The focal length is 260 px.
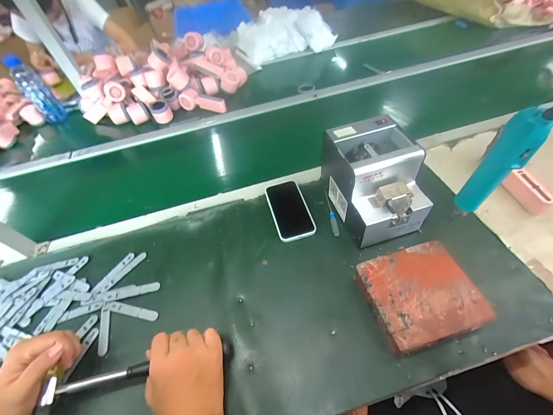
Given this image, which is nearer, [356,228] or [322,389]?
[322,389]

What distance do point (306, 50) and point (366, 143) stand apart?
32.36 inches

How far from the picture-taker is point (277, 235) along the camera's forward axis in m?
0.51

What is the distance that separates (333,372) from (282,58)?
3.618 feet

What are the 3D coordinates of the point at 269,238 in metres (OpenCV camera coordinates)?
(-0.013, 0.061, 0.508)

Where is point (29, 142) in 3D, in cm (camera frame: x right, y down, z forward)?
(-87.7, -23.1, 92.9)

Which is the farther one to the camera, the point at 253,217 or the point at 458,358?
the point at 253,217

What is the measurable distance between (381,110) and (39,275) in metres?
1.09

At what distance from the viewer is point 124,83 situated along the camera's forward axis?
900 mm

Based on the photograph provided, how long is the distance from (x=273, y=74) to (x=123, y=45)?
2.631 feet

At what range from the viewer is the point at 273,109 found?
84.0 centimetres

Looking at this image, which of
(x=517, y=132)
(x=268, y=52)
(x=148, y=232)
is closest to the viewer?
(x=517, y=132)

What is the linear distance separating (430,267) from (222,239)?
36.5 cm

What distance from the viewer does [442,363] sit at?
357mm

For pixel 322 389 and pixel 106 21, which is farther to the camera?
pixel 106 21

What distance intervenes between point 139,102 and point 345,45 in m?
0.85

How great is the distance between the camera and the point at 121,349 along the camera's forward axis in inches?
16.33

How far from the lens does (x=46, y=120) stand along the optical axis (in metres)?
0.91

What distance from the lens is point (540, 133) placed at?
28.6 centimetres

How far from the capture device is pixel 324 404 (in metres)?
0.35

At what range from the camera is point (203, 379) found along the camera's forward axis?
1.103ft

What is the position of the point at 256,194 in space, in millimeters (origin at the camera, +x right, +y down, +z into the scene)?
(-45, -30, 594)

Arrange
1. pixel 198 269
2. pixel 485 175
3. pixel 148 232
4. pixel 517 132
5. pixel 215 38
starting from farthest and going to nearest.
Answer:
pixel 215 38
pixel 148 232
pixel 198 269
pixel 485 175
pixel 517 132
